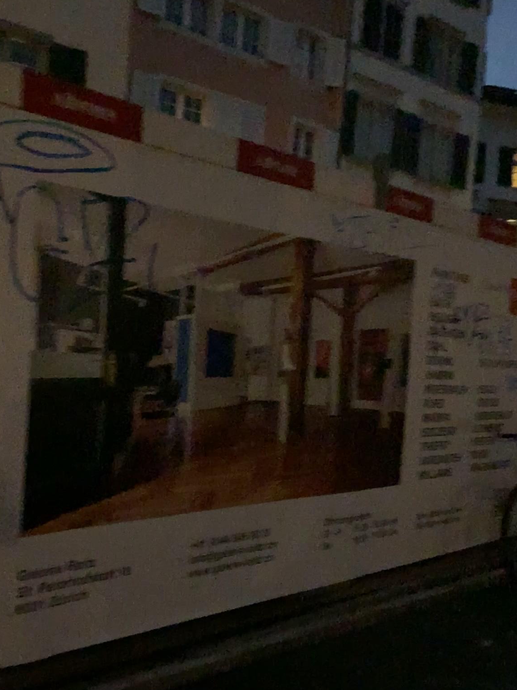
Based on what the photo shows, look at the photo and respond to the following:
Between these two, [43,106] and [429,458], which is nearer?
[43,106]

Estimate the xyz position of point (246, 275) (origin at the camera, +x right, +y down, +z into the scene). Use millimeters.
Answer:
(-54, -321, 3337)

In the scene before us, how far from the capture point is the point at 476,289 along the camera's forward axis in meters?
4.53

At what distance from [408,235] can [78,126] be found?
1.99 metres

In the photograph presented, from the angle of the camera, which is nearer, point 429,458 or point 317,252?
point 317,252

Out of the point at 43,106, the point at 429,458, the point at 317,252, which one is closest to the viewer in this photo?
the point at 43,106

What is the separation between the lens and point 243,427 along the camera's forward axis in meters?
3.27

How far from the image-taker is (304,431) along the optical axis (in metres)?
3.59

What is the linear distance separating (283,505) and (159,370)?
3.28 ft

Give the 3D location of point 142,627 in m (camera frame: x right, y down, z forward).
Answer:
(-0.48, 1.16, 2.92)

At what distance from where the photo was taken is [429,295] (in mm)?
4205

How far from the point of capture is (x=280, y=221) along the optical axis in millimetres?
3369

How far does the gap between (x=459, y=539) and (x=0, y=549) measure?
313cm

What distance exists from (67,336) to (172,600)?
1.22m

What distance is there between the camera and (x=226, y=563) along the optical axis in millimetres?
3270

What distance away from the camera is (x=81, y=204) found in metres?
2.73

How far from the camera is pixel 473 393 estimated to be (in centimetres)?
462

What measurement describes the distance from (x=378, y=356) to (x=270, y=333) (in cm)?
84

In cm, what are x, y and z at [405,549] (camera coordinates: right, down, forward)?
(87, 121, 422)

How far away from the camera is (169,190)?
9.70 ft

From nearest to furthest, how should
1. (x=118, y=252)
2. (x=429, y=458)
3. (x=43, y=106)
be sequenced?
(x=43, y=106) → (x=118, y=252) → (x=429, y=458)

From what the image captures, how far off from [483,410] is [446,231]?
1.25 m
